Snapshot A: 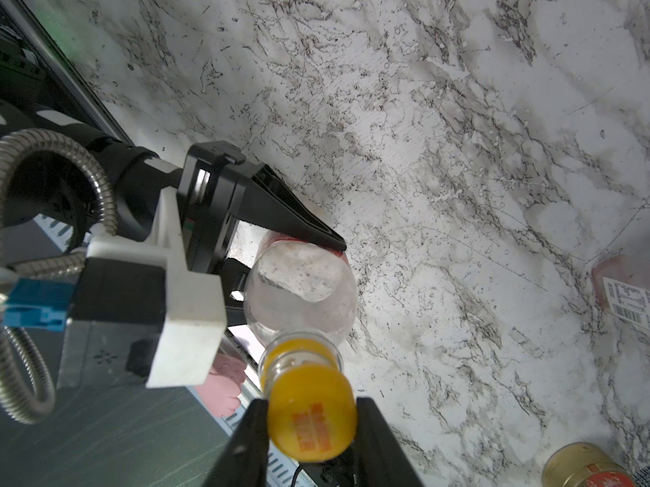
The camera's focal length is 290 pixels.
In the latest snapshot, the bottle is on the right.
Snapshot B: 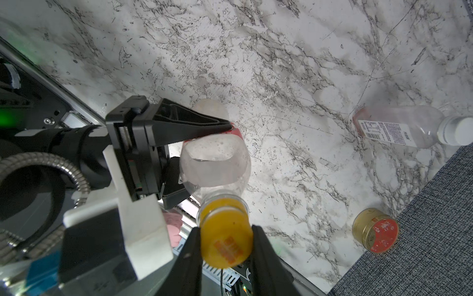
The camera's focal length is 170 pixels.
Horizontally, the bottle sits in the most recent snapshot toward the right.
